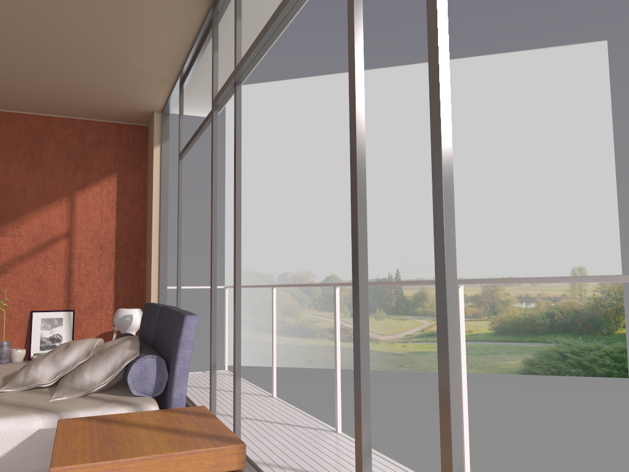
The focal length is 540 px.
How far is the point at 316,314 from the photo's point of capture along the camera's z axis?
76.0ft

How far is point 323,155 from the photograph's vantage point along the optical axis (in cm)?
2371

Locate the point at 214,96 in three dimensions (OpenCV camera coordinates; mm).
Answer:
(-727, -1014, 3969)

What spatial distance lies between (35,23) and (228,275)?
808 inches

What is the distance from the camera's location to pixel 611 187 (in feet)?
66.9

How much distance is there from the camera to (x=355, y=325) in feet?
5.98

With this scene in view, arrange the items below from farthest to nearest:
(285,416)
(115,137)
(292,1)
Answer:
(115,137) → (285,416) → (292,1)

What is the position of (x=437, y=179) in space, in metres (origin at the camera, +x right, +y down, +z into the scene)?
(0.33, -0.15, 1.49)

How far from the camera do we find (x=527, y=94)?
21528 mm

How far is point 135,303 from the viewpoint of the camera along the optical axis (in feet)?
22.1

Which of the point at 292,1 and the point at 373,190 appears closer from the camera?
the point at 292,1

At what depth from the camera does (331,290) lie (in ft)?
75.7

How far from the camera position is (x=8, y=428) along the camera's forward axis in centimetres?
209

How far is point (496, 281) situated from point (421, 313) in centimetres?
2017

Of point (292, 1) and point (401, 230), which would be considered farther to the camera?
point (401, 230)

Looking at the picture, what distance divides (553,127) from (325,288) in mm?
11094

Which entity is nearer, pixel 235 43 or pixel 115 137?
pixel 235 43

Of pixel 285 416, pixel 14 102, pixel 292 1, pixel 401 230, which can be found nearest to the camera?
pixel 292 1

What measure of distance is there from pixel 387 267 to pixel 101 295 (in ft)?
55.3

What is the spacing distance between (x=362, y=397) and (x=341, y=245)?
70.1 feet

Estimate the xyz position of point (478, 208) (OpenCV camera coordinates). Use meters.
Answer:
(6.51, -1.09, 21.67)

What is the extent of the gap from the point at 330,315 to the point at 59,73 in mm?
18632

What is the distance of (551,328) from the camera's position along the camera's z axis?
20.5 m
